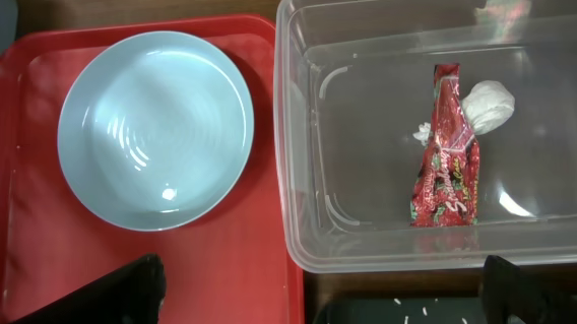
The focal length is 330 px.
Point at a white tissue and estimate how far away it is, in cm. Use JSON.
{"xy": [489, 103], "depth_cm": 26.8}
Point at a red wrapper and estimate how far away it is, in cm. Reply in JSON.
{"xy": [445, 192], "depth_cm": 27.0}
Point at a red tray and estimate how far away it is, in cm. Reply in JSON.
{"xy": [231, 270], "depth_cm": 29.4}
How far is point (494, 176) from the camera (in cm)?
29.3
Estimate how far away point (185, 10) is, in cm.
33.5
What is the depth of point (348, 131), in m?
0.307
